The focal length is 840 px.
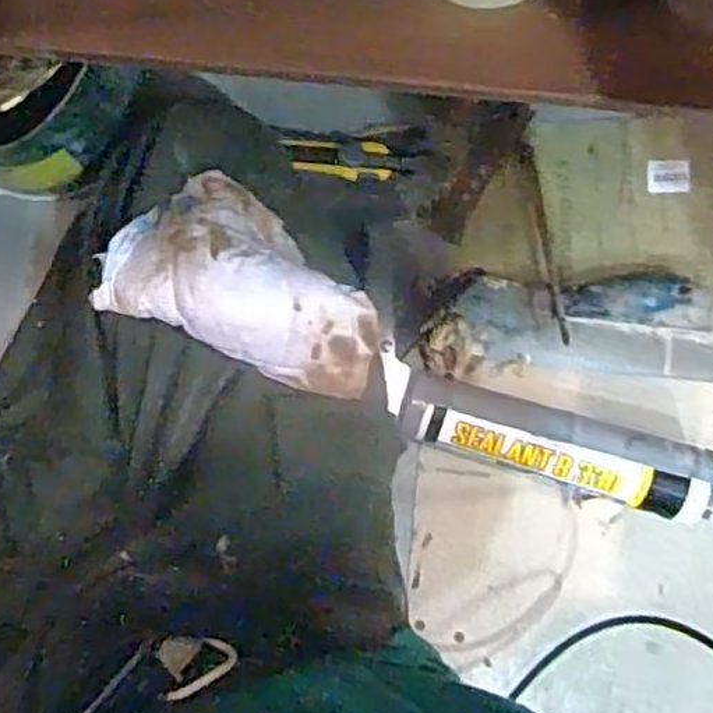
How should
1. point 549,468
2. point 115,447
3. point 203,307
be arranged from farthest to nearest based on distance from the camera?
1. point 549,468
2. point 115,447
3. point 203,307

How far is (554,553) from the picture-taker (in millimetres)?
690

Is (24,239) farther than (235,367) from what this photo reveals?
Yes

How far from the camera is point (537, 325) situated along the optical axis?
2.239 ft

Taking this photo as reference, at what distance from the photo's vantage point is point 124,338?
1.826ft

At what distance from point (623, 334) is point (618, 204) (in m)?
0.10

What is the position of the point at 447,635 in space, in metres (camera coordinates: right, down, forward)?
(0.067, 0.212, 0.680)

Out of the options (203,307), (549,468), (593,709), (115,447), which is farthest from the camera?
(593,709)

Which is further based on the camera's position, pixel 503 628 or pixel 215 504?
pixel 503 628

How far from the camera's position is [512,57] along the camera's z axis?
64.2cm

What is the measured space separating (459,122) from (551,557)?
343mm

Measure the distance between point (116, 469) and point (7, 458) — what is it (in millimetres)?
99

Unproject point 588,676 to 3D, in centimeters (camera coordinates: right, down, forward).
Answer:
(17.5, 24.4, 70.3)

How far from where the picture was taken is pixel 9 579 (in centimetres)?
53.3

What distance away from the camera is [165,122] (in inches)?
21.76

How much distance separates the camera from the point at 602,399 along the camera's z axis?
695 millimetres

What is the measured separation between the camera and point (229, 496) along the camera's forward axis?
517 millimetres

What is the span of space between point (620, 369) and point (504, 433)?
0.13 metres

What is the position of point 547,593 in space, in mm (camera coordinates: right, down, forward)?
(144, 180, 691)

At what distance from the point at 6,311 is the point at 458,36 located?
418mm

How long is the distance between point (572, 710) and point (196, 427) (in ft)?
1.26

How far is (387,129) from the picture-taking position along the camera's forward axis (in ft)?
2.14

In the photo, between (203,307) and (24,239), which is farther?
(24,239)
